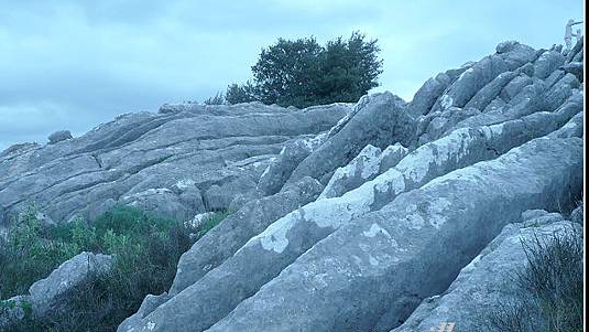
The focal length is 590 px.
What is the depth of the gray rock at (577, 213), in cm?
685.2
